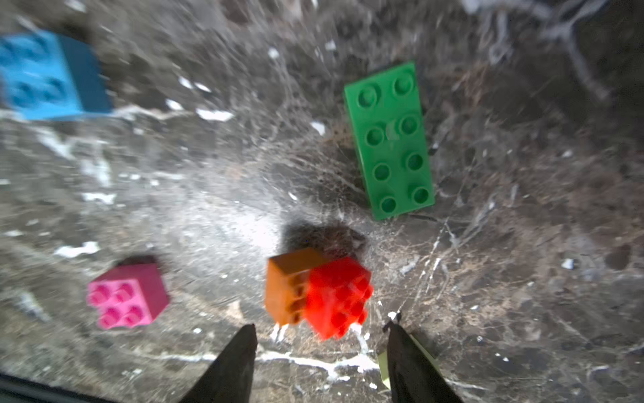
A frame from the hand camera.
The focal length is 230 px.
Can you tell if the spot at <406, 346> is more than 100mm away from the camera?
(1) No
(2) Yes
1
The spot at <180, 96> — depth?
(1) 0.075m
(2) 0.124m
2
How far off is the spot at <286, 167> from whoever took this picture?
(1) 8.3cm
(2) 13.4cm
2
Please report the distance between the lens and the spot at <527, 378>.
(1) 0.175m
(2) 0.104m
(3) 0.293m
1
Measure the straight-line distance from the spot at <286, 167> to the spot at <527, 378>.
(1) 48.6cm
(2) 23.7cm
2
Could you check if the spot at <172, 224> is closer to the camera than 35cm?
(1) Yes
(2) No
1
